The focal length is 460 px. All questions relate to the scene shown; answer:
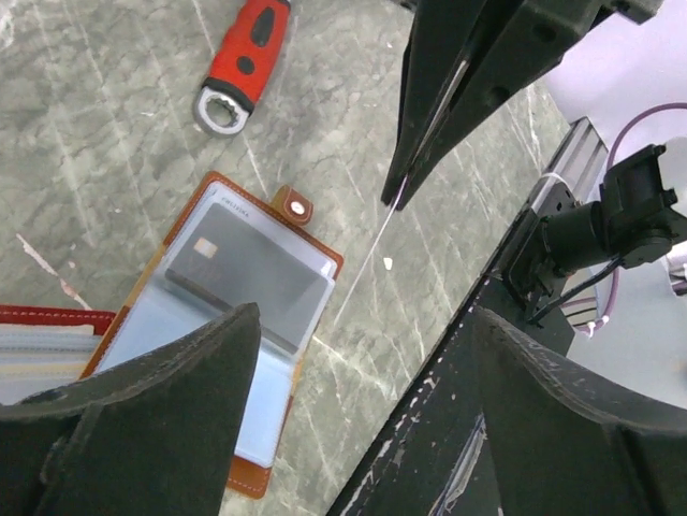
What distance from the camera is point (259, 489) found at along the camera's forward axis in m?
0.233

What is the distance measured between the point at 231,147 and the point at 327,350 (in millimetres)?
145

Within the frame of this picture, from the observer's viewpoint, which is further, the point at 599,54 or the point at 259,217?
the point at 599,54

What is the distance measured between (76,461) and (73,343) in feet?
0.566

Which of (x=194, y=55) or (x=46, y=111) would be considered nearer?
(x=46, y=111)

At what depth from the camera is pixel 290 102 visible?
1.127ft

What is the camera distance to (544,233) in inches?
18.14

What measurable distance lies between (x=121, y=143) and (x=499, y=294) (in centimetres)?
32.2

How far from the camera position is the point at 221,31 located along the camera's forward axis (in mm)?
327

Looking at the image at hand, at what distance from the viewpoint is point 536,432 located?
0.282ft

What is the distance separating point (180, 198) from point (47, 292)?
8.4 centimetres

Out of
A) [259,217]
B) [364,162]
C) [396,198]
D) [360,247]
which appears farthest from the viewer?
[364,162]

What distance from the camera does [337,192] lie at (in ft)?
1.131

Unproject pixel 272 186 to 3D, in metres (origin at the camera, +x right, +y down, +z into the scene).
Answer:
(-0.047, -0.048, 0.315)

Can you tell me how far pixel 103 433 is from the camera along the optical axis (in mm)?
70

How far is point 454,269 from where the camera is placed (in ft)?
1.295

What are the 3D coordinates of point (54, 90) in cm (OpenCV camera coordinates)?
(-15.1, -8.7, 25.5)
